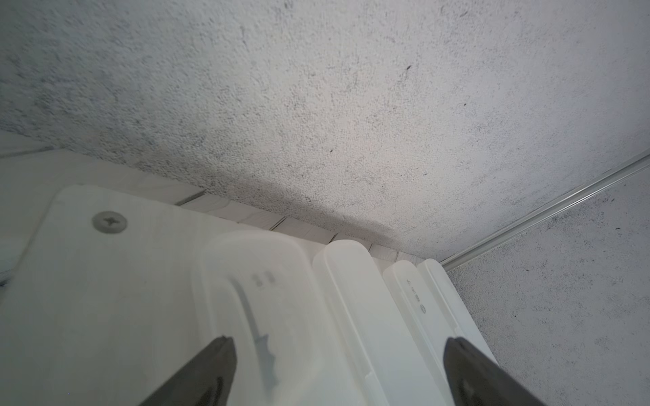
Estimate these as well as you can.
Say the depth of point (588, 14). Measure in metres. Answer in JSON.
Answer: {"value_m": 0.238}
Say the depth of point (273, 388). Measure in metres. Answer in JSON.
Answer: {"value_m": 0.118}
Say the depth of point (299, 370). Measure in metres. Answer in JSON.
Answer: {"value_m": 0.133}
Say the depth of point (439, 380). Measure in metres. Answer in JSON.
Answer: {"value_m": 0.220}
Say the depth of point (271, 311). Measure in metres. Answer in JSON.
Answer: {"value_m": 0.140}
Say the depth of point (598, 290). Measure in metres. Answer in JSON.
Answer: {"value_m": 0.542}
